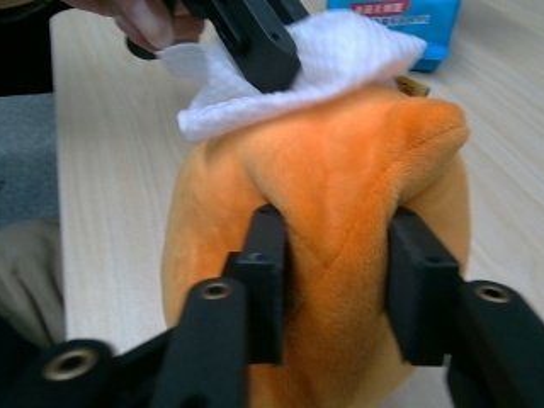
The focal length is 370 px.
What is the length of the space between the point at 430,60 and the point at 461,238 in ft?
0.83

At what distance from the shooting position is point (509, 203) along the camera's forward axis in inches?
9.19

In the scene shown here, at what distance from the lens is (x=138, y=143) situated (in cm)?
28.3

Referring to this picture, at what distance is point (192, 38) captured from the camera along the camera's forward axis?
18.8 centimetres

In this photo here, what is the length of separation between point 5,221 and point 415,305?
1325mm

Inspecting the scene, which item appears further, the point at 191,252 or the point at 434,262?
the point at 191,252

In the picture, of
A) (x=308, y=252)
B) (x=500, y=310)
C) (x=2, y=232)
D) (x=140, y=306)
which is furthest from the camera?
(x=2, y=232)

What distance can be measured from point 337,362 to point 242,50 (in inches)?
4.15

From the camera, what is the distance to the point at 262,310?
0.07m

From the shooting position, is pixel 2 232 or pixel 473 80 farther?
pixel 2 232

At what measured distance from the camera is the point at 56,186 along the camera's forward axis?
3.951 feet

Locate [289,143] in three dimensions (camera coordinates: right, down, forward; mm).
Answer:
(5, -17, 101)

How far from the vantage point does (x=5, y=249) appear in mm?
331

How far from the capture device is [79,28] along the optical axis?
40.3 centimetres

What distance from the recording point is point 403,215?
90mm

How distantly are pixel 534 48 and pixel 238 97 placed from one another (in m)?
0.38

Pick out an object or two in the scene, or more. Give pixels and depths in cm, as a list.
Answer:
- orange plush toy (335,211): 8.9 cm
- wipe (318,58): 12.5 cm

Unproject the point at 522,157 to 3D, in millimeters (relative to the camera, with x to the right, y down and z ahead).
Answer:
(185, -35, 260)
